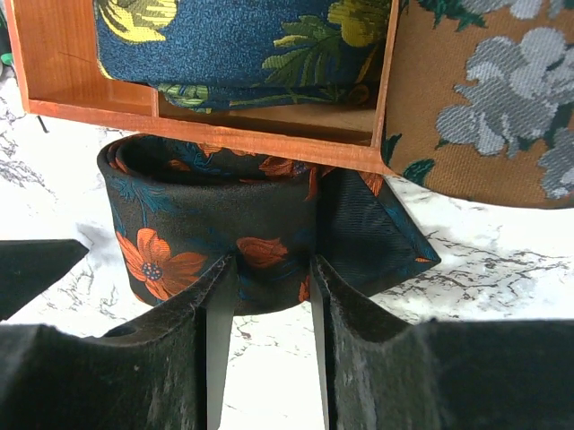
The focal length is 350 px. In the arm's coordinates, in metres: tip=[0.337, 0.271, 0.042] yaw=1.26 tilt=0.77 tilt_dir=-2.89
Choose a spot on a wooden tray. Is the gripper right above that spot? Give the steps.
Wooden tray: at (52, 31)
Going straight down, the gripper lands at: (276, 263)
Offset right in the picture ≈ -0.117 m
Offset up in the picture ≈ 0.103 m
Picture right, in the arm's axes = (cos(yaw), sin(yaw)) = (cos(1.26), sin(1.26)) = (0.306, 0.952)
Picture up, in the arm's axes = (-sin(yaw), cos(yaw)) = (-0.952, 0.306)
Move = offset right × picture right + offset up × picture up = -0.117 × (0.306, 0.952) + 0.103 × (-0.952, 0.306) = (-0.134, -0.080) m
Target = tip + move = (0.337, 0.271) + (-0.134, -0.080) = (0.203, 0.191) m
Length of the move = √((-0.134)² + (-0.080)²) = 0.156 m
Lined up (within 0.02 m)? 0.156 ≥ 0.02, so no
